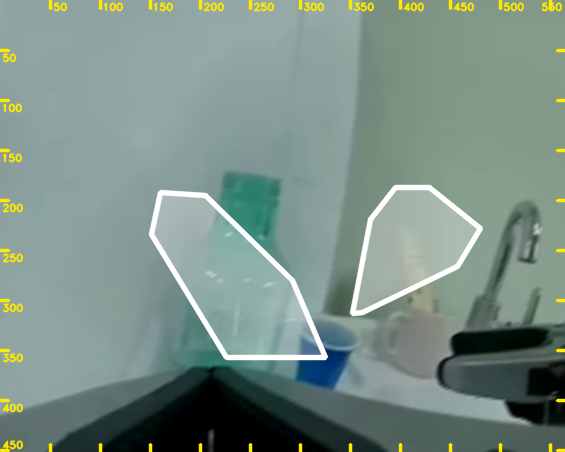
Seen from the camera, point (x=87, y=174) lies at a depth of 39.8 cm.
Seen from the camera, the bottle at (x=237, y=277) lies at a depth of 30.5 cm.
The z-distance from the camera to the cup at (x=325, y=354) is 34.5 cm.
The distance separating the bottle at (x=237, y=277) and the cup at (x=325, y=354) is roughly 14.2 cm.
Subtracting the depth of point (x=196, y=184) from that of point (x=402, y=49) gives 18.7 cm.
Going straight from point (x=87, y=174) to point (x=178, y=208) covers 15.7 cm.
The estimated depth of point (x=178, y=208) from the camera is 42.4 cm.
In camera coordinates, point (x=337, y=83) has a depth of 44.2 cm.
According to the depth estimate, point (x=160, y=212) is 42.1 cm from the camera.
